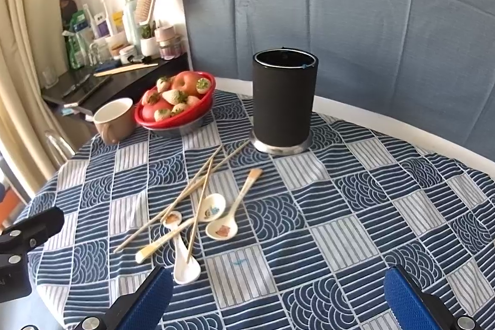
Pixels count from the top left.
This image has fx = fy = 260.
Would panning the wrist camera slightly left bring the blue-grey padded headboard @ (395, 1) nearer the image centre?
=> No.
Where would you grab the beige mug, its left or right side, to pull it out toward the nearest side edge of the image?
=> Left.
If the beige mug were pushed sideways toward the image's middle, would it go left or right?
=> Right.
